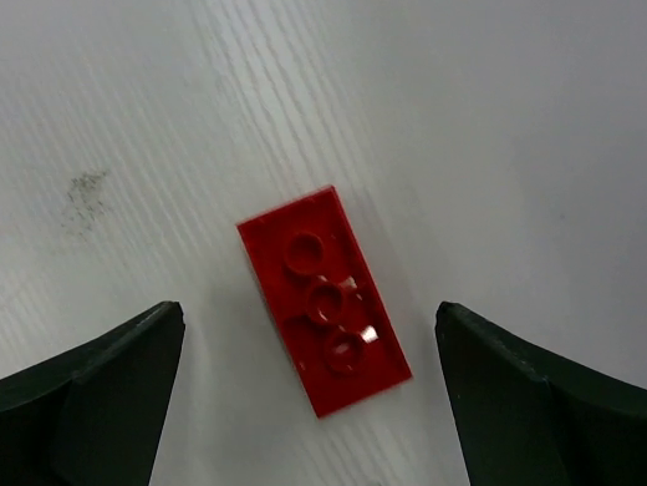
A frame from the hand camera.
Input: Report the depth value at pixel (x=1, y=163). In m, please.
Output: 0.158m
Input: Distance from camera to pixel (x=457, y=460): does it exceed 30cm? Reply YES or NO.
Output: NO
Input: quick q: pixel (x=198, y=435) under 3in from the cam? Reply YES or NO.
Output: NO
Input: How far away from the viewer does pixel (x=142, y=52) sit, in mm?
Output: 162mm
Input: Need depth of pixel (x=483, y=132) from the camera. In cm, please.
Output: 17.4cm
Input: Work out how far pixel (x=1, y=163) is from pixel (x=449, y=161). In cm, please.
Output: 15.2cm
